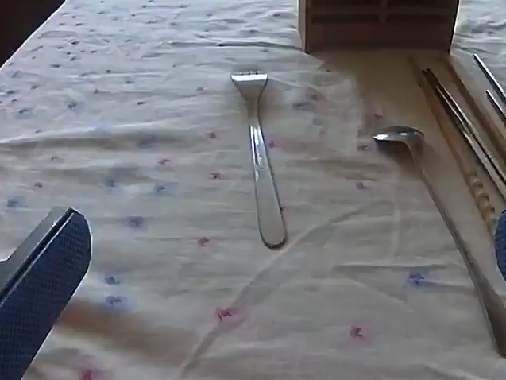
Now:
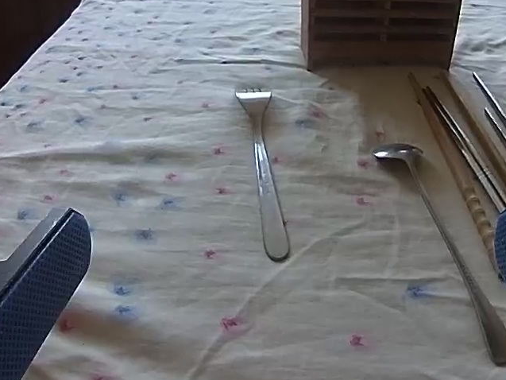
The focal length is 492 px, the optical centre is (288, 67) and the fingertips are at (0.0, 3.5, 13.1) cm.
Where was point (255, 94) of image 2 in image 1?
[251, 76]
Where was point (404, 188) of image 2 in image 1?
[404, 172]
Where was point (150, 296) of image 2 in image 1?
[141, 286]
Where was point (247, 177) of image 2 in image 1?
[242, 162]
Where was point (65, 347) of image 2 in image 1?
[54, 340]
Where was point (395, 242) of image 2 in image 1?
[396, 229]
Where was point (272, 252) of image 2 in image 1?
[268, 239]
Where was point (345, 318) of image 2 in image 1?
[343, 308]
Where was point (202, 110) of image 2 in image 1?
[197, 93]
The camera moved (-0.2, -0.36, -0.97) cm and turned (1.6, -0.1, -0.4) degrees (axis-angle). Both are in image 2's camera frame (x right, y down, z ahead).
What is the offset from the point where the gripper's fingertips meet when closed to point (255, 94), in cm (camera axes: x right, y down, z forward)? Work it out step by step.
Match in image 1: (251, 76)
Lens distortion: small
Corrected for the turn = (251, 76) rotated by (-1.6, 0.1, 0.4) degrees = (252, 89)
Shift in y = 89 − 94 = -5 px, too small to triangulate
Estimated depth ≈ 37.5 cm
Right of the camera = (x − centre x) × depth ÷ focal length = (255 − 288) × 37.5 ÷ 492 = -2.5 cm
Down from the camera = (y − centre y) × depth ÷ focal length = (94 − 67) × 37.5 ÷ 492 = 2.1 cm
From the fingertips = (right, down, depth) − fingertips = (-2.5, 2.1, 37.5) − (0.0, 3.5, 13.1) = (-2.5, -1.4, 24.4) cm
Between the fingers? no
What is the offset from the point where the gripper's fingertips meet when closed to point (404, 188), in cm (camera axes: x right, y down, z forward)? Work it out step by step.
Match in image 1: (404, 172)
Lens distortion: small
Corrected for the turn = (404, 172) rotated by (-1.6, 0.1, 0.4) degrees = (405, 187)
Shift in x = 405 − 404 = 1 px, too small to triangulate
Estimated depth ≈ 29.4 cm
Right of the camera ≈ 7.2 cm
Down from the camera ≈ 7.5 cm
From the fingertips = (right, down, depth) − fingertips = (7.2, 7.5, 29.4) − (0.0, 3.5, 13.1) = (7.2, 4.0, 16.3) cm
Between the fingers? no
